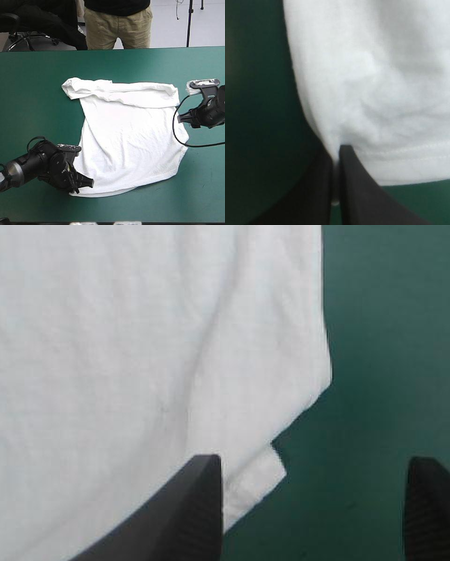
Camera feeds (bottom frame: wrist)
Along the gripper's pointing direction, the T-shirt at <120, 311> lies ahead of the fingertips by 13.5 centimetres.
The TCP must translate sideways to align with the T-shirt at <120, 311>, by 8.6 centimetres left.
